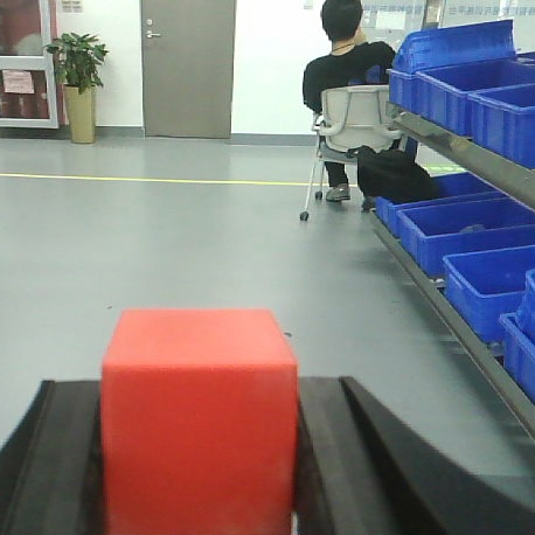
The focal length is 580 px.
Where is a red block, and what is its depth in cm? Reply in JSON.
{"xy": [200, 388], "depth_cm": 9.3}
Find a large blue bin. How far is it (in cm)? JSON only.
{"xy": [521, 123], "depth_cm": 156.6}
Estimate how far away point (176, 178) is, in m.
4.245
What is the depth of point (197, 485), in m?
0.098
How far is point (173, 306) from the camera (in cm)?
234.7
